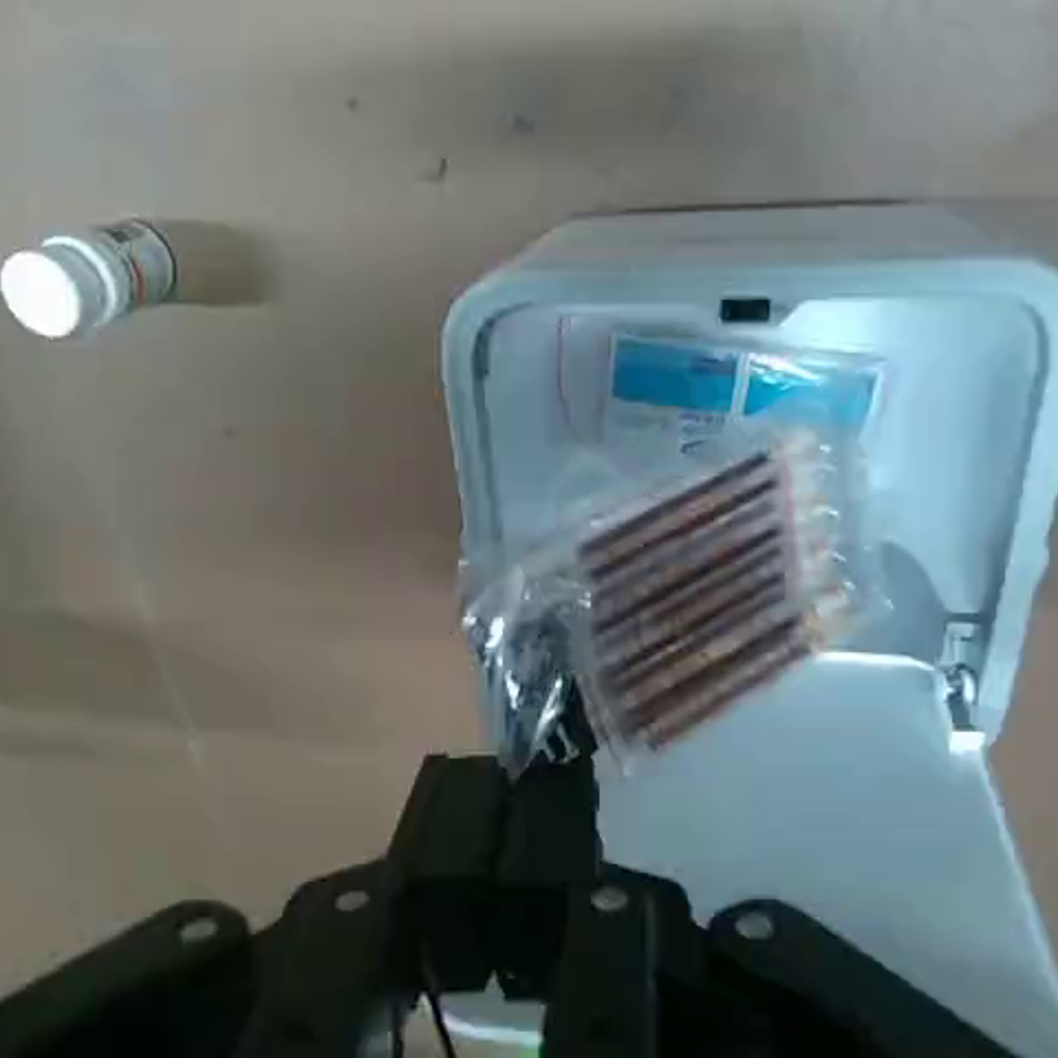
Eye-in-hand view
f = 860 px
Please, the length of the bottle? In millimetres, please. Tell me briefly.
62 millimeters or so.
I need the width of the bottle. In millimetres, please. Tell me briefly.
That'd be about 32 millimeters.
